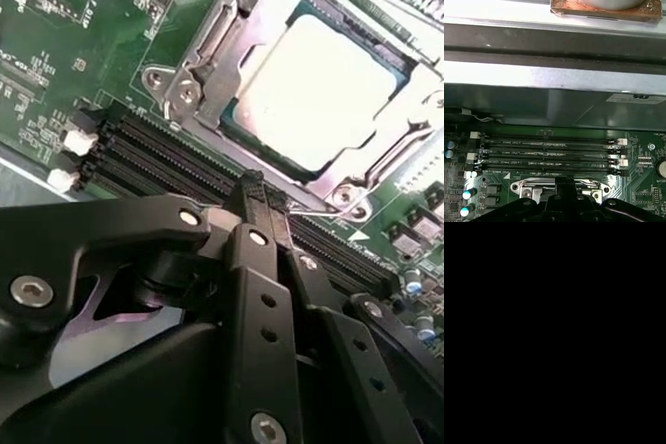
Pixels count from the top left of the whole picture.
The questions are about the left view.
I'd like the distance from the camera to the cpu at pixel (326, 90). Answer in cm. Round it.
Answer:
Approx. 15 centimetres.
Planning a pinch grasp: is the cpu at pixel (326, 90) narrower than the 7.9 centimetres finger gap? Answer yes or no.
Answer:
Yes.
